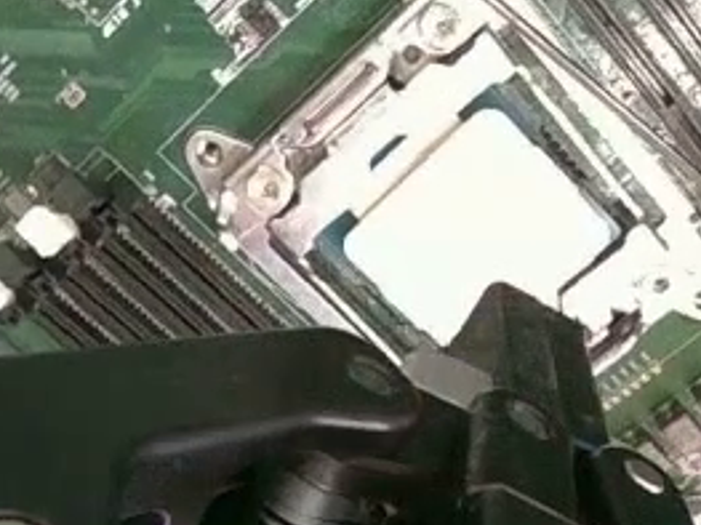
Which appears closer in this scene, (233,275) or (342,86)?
(342,86)

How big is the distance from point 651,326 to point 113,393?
16.7 centimetres

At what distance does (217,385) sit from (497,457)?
1.21 inches

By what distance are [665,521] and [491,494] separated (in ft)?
0.09

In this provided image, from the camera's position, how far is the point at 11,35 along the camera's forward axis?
217 mm

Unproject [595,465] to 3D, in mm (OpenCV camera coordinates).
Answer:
(29, 24, 120)

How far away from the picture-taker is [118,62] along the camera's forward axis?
0.22 metres

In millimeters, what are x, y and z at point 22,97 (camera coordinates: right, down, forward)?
(-64, -32, 221)

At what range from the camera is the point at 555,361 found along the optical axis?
14.5 cm

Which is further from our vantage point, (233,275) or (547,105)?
(233,275)

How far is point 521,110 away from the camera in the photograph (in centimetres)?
21.4

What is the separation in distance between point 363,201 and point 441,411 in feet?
0.33

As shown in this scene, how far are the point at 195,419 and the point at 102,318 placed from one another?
149 millimetres

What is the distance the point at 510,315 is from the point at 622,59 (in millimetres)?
83

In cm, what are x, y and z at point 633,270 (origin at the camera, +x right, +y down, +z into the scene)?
(5.9, 0.2, 21.9)

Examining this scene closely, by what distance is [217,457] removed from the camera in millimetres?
94

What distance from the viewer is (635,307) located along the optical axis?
22.9 centimetres

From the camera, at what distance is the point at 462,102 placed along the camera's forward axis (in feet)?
0.69

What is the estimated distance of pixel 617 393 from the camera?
0.24 metres

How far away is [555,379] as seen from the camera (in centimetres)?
14.0
